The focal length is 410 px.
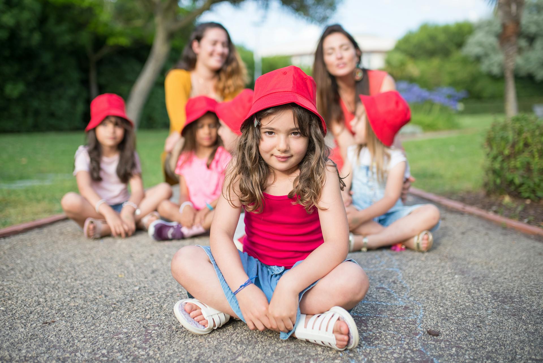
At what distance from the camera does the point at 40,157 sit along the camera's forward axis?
26.5 ft

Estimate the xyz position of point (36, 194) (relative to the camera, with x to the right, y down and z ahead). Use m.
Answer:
(-2.73, 0.15, 4.76)

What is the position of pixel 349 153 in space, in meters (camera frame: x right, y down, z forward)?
(0.63, -0.23, 3.29)

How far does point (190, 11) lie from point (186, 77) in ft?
42.9

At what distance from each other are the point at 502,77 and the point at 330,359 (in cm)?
3210

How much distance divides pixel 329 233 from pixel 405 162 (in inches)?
58.9

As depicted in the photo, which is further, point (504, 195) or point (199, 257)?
point (504, 195)

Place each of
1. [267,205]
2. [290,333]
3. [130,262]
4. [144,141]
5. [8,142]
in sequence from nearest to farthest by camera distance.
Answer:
[290,333] → [267,205] → [130,262] → [8,142] → [144,141]

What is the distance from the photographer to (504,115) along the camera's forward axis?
68.2ft

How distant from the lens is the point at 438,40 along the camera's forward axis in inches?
1425

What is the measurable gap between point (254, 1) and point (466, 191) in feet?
36.2

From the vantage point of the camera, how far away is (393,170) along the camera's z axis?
2.94 m

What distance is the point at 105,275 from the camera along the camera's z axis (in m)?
2.47

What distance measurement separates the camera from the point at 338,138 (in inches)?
147

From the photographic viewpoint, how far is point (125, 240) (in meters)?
3.22

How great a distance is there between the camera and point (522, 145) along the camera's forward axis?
3.81 metres

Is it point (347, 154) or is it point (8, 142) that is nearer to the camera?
point (347, 154)

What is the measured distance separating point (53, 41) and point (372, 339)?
15693 mm

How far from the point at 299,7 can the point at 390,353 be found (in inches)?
528

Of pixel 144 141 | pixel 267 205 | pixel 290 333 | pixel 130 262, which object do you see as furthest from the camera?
pixel 144 141

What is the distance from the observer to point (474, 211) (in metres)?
3.88

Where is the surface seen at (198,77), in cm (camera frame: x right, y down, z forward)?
(-73, -105, 411)

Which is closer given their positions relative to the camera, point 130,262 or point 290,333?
point 290,333
